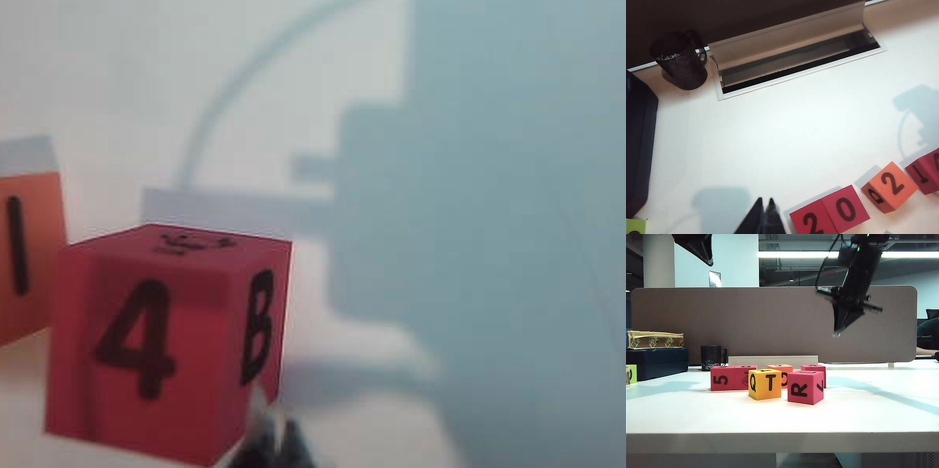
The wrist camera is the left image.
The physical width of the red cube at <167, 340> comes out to 6.8cm.
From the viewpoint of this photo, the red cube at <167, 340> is 18.1cm away.
